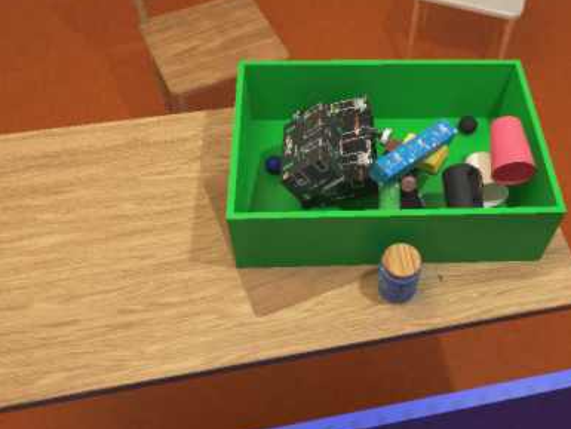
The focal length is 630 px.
The spot at (289, 204) is at a depth of 1.31 m.
The camera sees the mug near (463, 186) at a depth of 1.16 m.
The distance from the camera to the spot at (460, 119) is 1.39 m.
Straight-line distance, the box near (413, 153) to the jar near (399, 273): 0.23 m.
